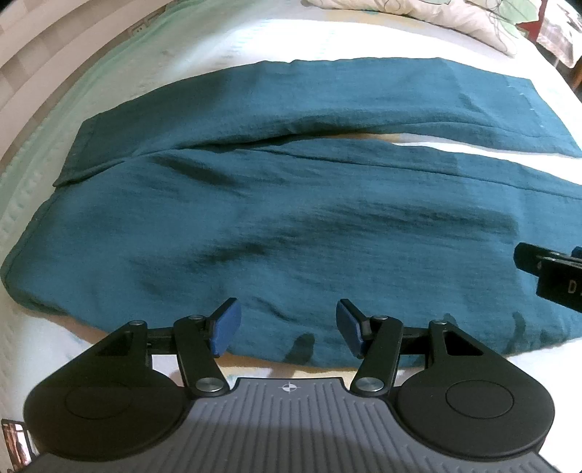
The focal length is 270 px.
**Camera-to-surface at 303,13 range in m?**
0.46m.

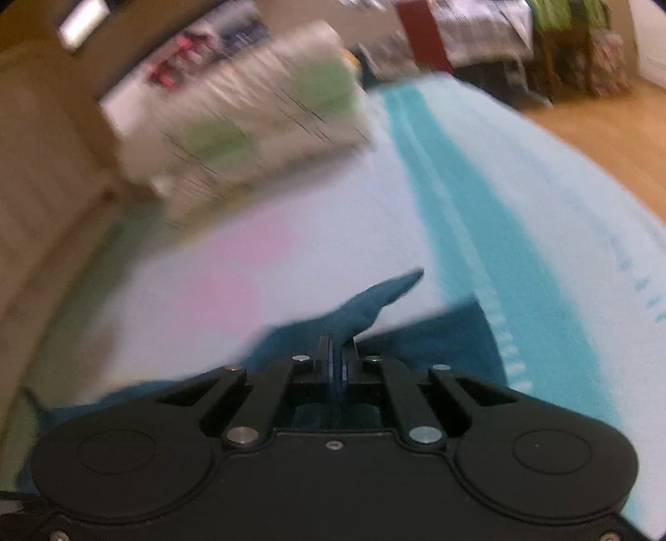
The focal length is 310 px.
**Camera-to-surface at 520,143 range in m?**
0.38m.

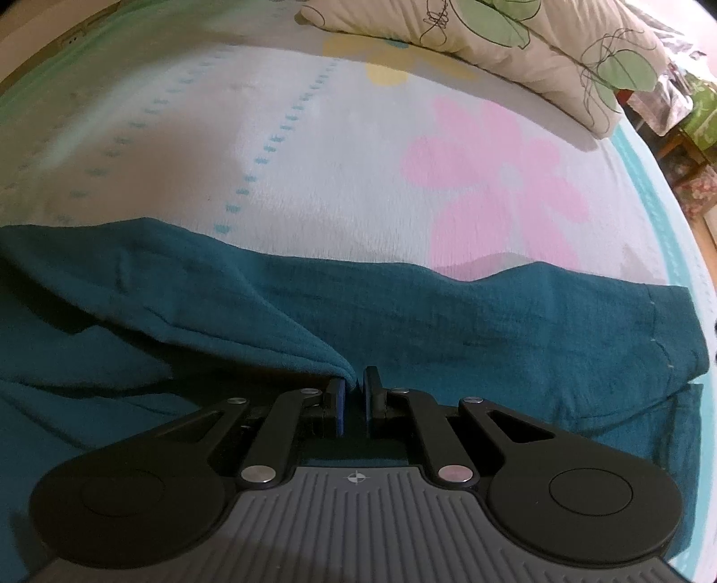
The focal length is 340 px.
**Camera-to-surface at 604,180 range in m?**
0.36m.

